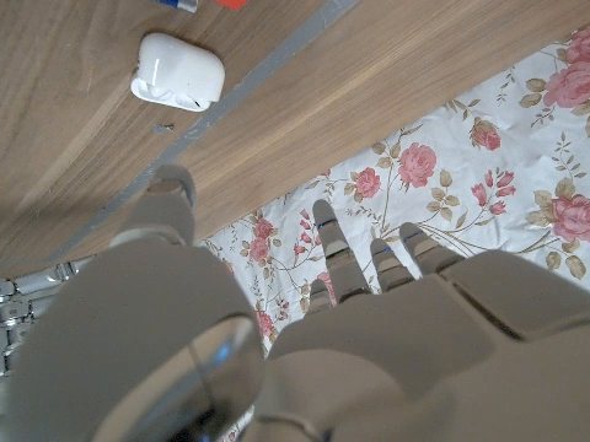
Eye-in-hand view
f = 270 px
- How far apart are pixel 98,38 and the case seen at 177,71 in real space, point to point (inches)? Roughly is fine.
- 2 in
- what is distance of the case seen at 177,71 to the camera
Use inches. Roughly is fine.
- 8 in
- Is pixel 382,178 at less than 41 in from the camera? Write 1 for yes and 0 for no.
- 1
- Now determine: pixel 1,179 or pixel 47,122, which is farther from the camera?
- pixel 1,179
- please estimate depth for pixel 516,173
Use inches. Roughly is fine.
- 14 in
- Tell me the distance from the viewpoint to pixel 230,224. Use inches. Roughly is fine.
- 25 in
